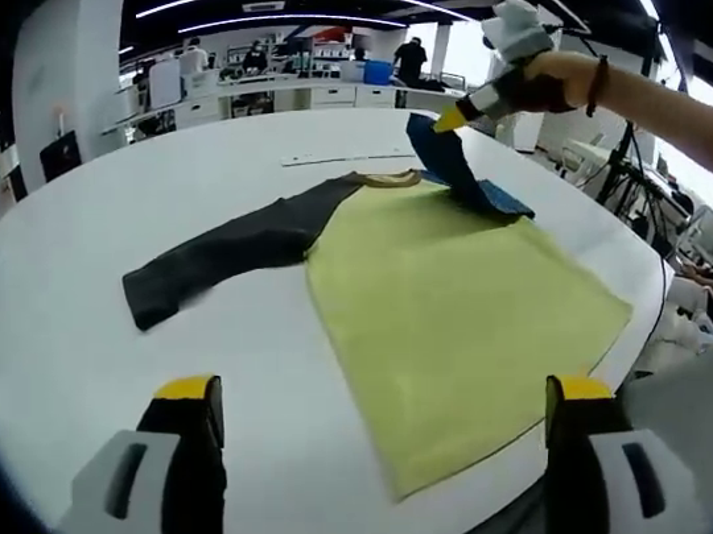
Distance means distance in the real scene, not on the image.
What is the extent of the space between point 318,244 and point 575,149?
7.727 feet

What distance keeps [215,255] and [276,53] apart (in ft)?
20.630

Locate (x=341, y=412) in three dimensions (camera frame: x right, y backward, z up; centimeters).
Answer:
(-1.2, -17.6, -10.1)

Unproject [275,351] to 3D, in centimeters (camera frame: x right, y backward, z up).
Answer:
(-6.6, -21.0, -6.7)

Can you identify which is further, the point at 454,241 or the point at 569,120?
the point at 569,120

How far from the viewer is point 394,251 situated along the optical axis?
310 mm

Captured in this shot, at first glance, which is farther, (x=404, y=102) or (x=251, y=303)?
(x=404, y=102)

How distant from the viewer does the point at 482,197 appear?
1.244 ft

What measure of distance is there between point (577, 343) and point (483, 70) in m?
5.936

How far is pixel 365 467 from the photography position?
0.146 meters

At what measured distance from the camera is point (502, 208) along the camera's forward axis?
0.401 metres

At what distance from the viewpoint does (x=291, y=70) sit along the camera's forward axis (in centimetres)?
463.7

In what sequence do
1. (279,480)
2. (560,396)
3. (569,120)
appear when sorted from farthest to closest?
(569,120)
(279,480)
(560,396)

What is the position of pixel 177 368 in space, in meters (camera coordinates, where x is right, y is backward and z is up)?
(-0.150, -0.186, -0.084)

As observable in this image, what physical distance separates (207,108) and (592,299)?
2460mm

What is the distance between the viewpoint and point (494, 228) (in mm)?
362

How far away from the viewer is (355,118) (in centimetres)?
84.6

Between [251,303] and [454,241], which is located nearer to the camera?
[251,303]

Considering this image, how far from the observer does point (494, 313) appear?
246 mm

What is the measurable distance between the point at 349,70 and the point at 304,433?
10.294 feet

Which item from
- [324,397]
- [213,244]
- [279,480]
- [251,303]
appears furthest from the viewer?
[213,244]

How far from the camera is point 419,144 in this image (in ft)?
1.112

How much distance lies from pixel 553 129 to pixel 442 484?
223.73 inches
